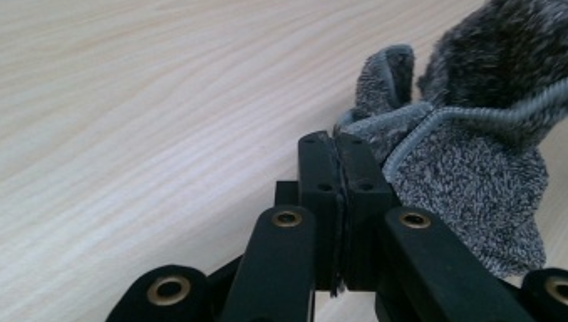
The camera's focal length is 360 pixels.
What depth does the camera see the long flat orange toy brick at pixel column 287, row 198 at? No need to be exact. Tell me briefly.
I can't find the long flat orange toy brick in this picture.
